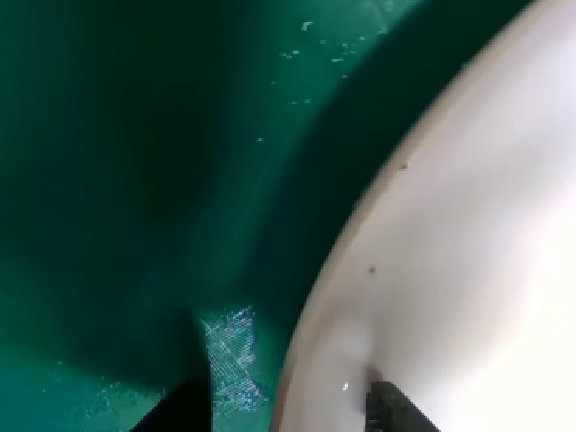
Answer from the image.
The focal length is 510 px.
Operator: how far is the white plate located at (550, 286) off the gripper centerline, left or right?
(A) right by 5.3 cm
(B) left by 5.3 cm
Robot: A
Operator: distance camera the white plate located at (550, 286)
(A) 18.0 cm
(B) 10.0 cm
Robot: B
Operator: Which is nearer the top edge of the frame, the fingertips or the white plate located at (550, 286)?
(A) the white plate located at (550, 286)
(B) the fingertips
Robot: A
